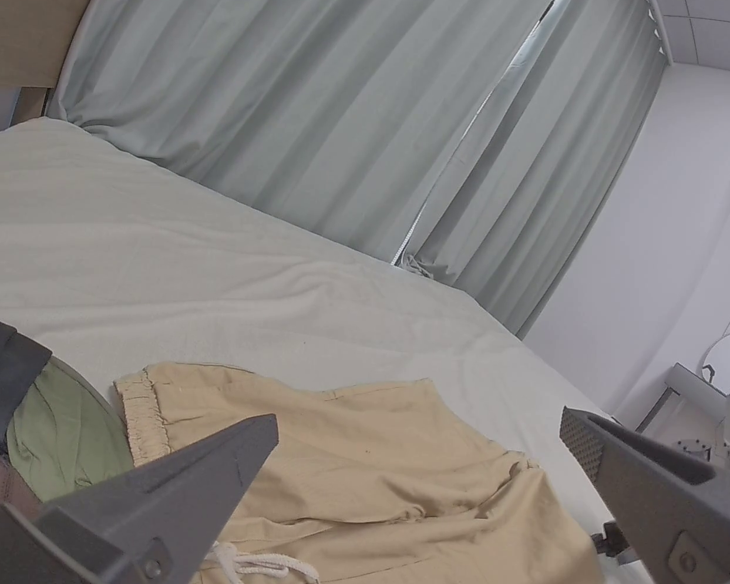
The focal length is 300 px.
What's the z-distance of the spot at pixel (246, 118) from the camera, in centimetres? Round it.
90 cm
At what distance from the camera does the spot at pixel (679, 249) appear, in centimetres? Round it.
133 cm
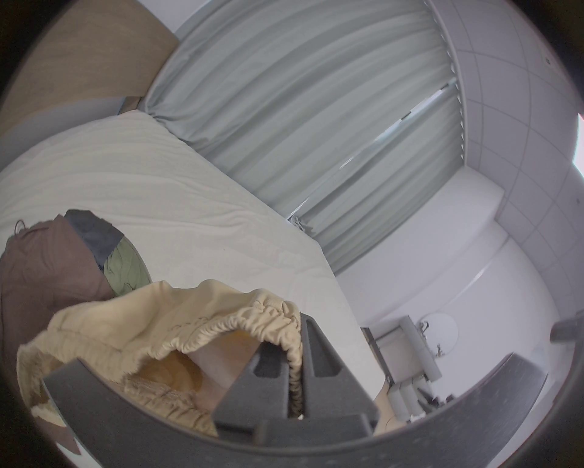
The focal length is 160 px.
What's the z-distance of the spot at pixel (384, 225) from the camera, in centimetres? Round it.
186 cm
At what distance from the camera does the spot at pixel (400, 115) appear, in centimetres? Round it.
99 cm
